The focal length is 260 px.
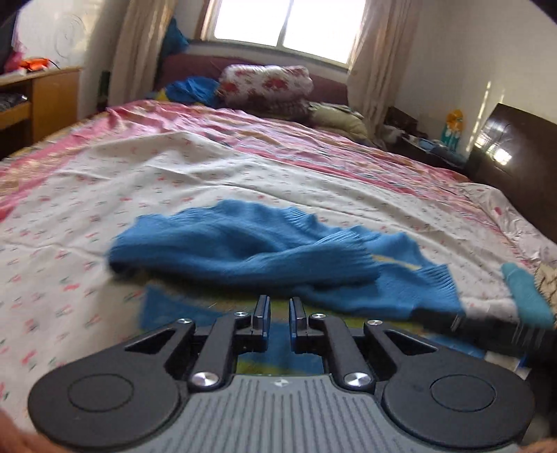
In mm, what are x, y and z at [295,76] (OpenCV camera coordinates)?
(94, -1057, 1418)

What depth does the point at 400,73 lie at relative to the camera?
1.769 meters

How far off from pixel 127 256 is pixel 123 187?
17.7 centimetres

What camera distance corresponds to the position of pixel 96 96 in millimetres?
1547

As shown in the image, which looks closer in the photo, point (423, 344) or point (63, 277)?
point (423, 344)

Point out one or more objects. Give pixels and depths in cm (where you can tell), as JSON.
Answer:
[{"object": "dark headboard", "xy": [515, 153]}, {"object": "pink quilt", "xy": [244, 122]}, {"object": "floral pillow", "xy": [268, 82], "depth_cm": 139.3}, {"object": "small blue knit sweater", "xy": [261, 251], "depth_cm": 23.7}]

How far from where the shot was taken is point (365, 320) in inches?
8.63

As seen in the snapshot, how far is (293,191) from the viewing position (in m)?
0.444

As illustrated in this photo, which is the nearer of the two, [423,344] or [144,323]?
[423,344]

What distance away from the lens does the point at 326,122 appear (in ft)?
4.995

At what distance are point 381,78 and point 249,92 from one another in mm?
1159

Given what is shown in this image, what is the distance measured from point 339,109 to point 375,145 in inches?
21.05

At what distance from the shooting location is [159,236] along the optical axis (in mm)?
190

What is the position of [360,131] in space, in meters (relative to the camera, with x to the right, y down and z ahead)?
(0.522, -0.728, 1.539)

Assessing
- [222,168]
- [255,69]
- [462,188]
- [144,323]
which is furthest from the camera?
[255,69]

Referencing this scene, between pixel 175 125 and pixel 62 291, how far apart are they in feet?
2.057

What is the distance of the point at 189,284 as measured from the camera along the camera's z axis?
19.7cm

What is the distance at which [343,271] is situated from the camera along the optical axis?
0.778 ft
